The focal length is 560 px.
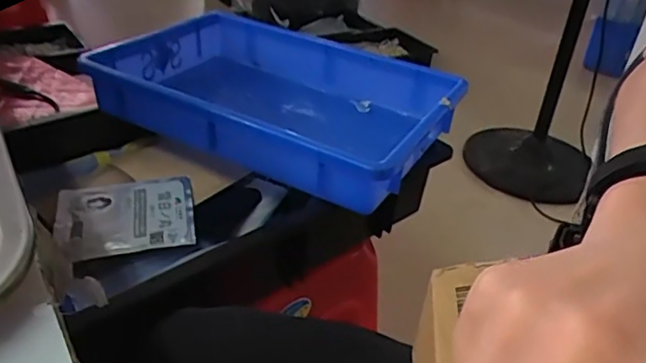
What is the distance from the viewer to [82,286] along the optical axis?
22.5 centimetres

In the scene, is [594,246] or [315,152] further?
[315,152]

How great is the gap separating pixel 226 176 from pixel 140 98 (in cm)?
12.2

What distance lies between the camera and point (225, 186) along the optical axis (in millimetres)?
595

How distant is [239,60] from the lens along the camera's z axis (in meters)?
0.731

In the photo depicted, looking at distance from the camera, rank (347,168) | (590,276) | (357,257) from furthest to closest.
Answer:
(357,257)
(347,168)
(590,276)

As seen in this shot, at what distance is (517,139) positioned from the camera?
5.616 ft

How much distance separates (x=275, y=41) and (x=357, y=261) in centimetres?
29.2

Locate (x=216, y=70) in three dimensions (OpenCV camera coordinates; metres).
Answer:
(-0.140, -0.146, 0.731)

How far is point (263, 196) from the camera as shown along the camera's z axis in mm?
596

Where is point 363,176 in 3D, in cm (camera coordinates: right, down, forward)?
(3.4, -0.5, 46.8)

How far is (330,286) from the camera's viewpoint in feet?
1.970

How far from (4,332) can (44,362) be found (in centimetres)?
1.7

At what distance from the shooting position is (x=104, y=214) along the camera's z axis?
54.4cm

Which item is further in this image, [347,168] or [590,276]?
[347,168]

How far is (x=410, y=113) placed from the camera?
0.688m

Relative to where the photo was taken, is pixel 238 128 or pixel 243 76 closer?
pixel 238 128

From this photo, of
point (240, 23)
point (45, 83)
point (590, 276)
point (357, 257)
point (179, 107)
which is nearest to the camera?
point (590, 276)

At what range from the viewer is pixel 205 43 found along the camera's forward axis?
71.3 centimetres

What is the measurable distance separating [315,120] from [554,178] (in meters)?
1.171

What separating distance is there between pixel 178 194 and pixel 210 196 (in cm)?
3.3

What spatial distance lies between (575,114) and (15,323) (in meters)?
1.812

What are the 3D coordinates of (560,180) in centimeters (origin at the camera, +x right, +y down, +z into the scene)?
(69.0, -0.4, 162.8)
